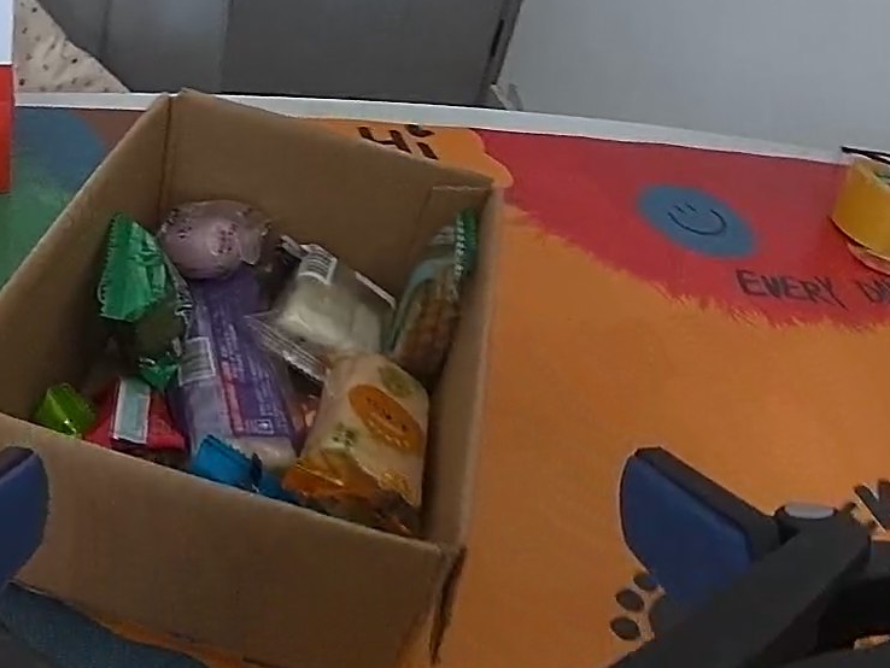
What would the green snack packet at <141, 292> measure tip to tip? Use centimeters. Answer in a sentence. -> The overall length of the green snack packet at <141, 292> works out to 5.5 cm.
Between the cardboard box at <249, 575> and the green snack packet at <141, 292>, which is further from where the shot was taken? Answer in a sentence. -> Of the green snack packet at <141, 292> and the cardboard box at <249, 575>, the one farther from the camera is the green snack packet.
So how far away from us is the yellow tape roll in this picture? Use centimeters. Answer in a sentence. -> Measured from the camera, the yellow tape roll is 61.0 cm away.
